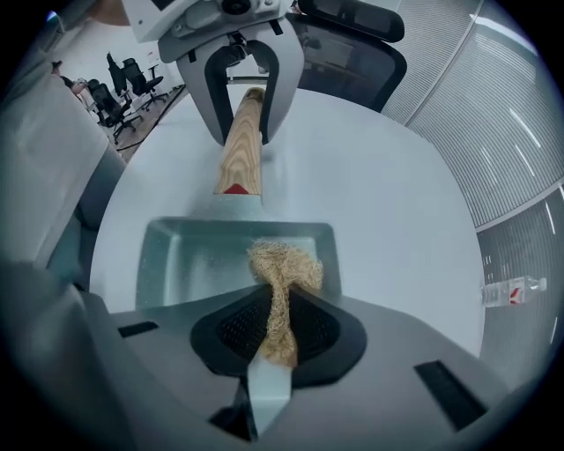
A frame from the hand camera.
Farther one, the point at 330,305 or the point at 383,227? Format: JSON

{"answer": "point at 383,227"}

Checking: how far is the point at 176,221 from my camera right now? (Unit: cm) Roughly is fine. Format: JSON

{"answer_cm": 9}

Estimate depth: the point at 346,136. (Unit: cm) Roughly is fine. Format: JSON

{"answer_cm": 21}

